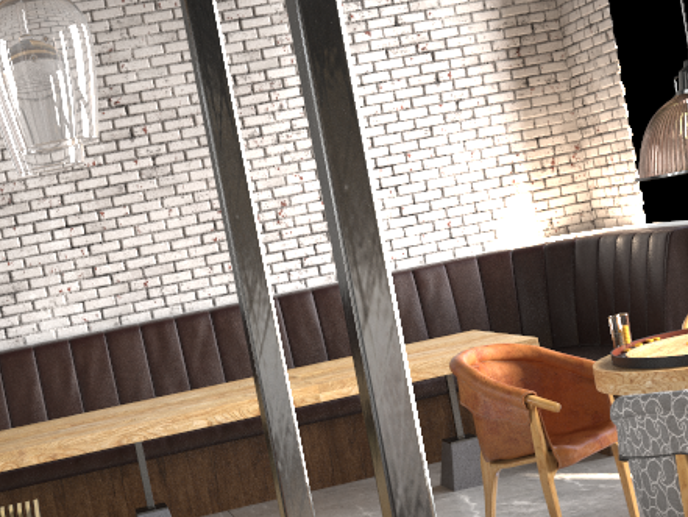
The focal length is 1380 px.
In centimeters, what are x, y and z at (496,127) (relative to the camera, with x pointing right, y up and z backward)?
(102, 87, -941)

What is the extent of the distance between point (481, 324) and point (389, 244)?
88 centimetres

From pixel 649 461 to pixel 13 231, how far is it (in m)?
5.56

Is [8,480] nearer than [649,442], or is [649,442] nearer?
[649,442]

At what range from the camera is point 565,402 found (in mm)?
5875

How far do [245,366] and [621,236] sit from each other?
2.37m

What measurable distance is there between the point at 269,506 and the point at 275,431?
20.5 feet

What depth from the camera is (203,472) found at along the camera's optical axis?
26.0 feet

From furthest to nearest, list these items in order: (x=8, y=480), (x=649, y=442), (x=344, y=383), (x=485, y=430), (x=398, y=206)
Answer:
(x=398, y=206) > (x=8, y=480) > (x=344, y=383) > (x=485, y=430) > (x=649, y=442)

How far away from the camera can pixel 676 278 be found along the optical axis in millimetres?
7614

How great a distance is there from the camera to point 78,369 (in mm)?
8250

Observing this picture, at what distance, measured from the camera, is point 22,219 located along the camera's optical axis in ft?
28.4

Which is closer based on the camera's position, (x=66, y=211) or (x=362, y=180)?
(x=362, y=180)

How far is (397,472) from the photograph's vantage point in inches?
46.2

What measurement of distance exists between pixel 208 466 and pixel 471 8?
3.59 m

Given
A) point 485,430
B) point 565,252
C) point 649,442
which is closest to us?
point 649,442

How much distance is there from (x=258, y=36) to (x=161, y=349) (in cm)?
217

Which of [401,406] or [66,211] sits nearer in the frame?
[401,406]

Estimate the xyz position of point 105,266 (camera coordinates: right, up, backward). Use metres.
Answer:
(-1.53, -0.05, -8.78)

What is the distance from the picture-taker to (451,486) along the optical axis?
7.40 metres

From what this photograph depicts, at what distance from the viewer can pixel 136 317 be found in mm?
8830

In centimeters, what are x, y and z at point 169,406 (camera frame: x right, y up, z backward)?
(-90, -77, -709)

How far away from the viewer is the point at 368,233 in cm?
117
